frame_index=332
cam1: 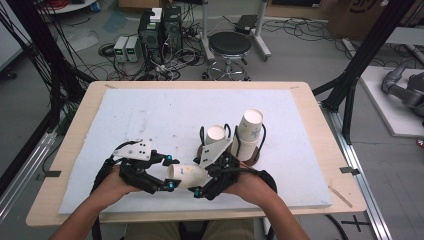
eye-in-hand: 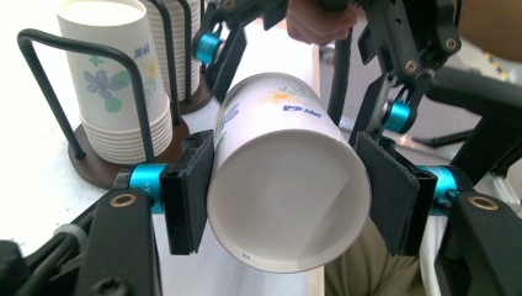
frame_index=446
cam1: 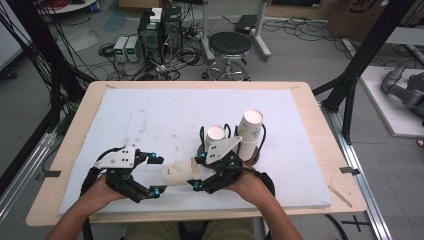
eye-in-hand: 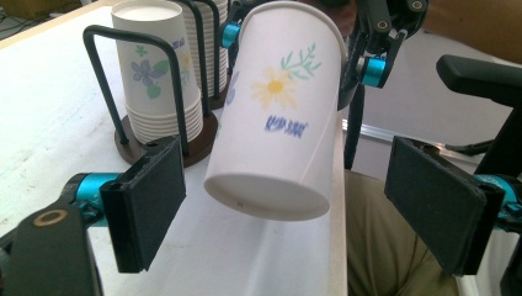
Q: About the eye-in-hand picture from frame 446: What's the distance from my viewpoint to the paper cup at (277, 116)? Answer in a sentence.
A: The paper cup at (277, 116) lies at roughly 0.103 meters from the camera.
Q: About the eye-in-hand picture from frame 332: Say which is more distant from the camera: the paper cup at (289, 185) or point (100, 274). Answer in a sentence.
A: In terms of distance to the camera, between the paper cup at (289, 185) and point (100, 274) the larger belongs to the paper cup at (289, 185).
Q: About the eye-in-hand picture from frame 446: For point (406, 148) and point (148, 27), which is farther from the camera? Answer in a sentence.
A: Of point (406, 148) and point (148, 27), the more remote from the camera is point (148, 27).
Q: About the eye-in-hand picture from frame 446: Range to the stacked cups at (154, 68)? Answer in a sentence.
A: Looking through the camera, the stacked cups at (154, 68) are about 0.212 meters away.
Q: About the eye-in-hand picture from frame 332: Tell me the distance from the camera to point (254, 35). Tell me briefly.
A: Point (254, 35) has a depth from the camera of 0.478 meters.
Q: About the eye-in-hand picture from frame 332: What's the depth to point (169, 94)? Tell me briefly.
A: In camera coordinates, point (169, 94) has a depth of 0.255 meters.
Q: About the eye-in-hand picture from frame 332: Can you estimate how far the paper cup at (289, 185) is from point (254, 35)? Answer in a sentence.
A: The straight-line distance between point (254, 35) and the paper cup at (289, 185) is 0.449 meters.
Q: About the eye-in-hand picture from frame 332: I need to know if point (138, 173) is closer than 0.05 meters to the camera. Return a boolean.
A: False
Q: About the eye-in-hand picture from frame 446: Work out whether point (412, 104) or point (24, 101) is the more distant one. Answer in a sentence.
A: Checking point (412, 104) against point (24, 101), the farther from the camera turns out to be point (412, 104).
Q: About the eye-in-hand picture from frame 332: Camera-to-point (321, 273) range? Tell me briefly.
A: In camera coordinates, point (321, 273) has a depth of 0.211 meters.
